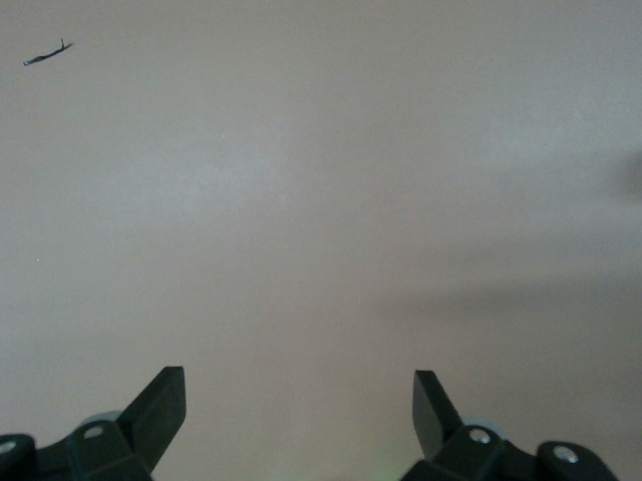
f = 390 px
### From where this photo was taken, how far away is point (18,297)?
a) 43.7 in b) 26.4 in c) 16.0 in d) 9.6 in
b

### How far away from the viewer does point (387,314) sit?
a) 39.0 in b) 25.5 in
b

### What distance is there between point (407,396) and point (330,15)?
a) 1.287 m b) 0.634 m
b

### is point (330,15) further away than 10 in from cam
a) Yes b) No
a

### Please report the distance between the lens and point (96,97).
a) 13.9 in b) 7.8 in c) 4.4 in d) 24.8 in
d

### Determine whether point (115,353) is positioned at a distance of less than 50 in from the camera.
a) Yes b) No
a

